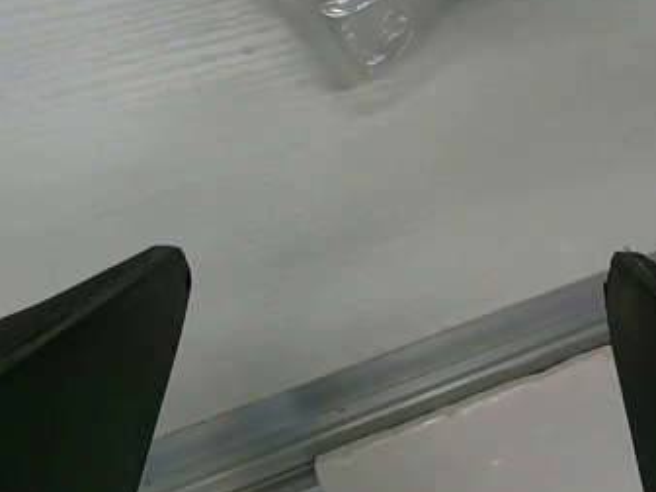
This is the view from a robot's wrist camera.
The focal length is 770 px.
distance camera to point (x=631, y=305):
127 mm.
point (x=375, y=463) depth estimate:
321 mm.
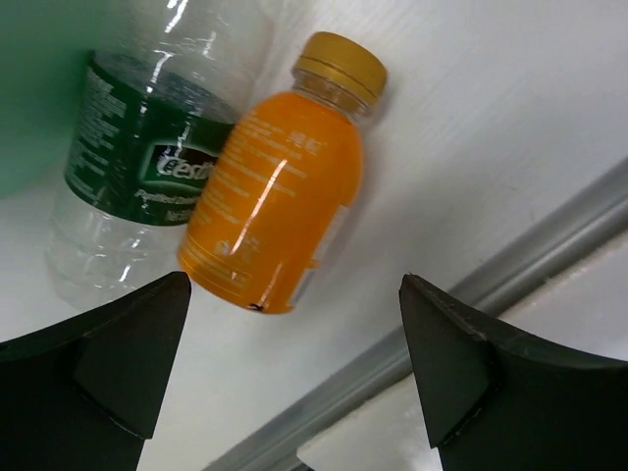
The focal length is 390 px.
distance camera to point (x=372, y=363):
252 mm.
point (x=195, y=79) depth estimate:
169 mm.
